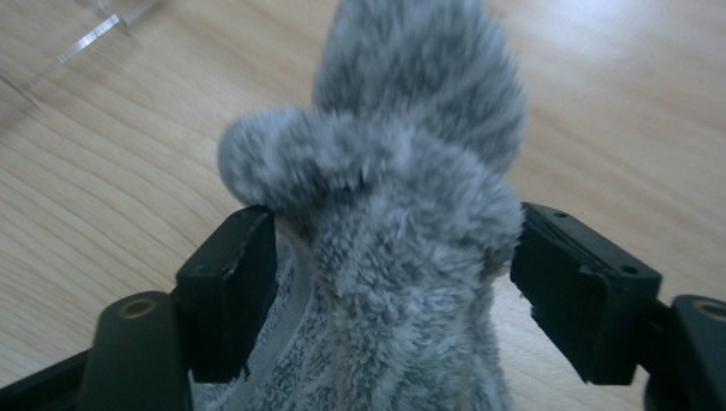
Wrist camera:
[request] Next: pixel 660,326 or pixel 610,194, which is closer to the camera?
[reply] Pixel 660,326.
[request] depth check: pixel 666,48 vs the grey fluffy cloth @ 411,223, which is farther
[reply] Pixel 666,48.
[request] Pixel 675,244 — depth?
[reply] 16.6 cm.
[request] What distance is there between pixel 660,326 and the grey fluffy cloth @ 411,223?
[reply] 4.7 cm.
[request] What's the range from the camera to pixel 687,261?
[reply] 16.4 cm.
[request] What's the distance to pixel 110,225 from the camera position?
[reply] 15.7 cm.
[request] Could you work out the distance between pixel 687,261 and pixel 666,48?
[reply] 12.2 cm.
